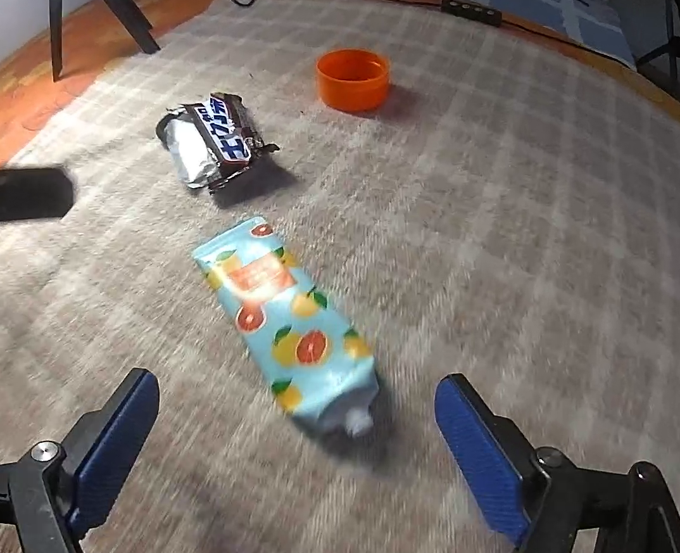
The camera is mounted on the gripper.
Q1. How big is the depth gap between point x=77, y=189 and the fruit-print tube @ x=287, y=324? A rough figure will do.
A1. 54 millimeters

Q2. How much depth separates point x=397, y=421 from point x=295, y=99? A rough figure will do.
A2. 99 millimeters

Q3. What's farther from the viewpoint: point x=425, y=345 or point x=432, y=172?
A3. Point x=432, y=172

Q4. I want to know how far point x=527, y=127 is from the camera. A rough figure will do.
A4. 217 millimeters

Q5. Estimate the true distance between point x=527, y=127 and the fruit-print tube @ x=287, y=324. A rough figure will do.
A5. 196 millimeters

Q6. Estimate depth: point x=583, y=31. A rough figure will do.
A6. 394 millimeters

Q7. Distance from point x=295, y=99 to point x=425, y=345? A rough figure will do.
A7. 173 millimeters

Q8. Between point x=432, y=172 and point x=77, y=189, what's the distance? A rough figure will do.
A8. 207 millimeters

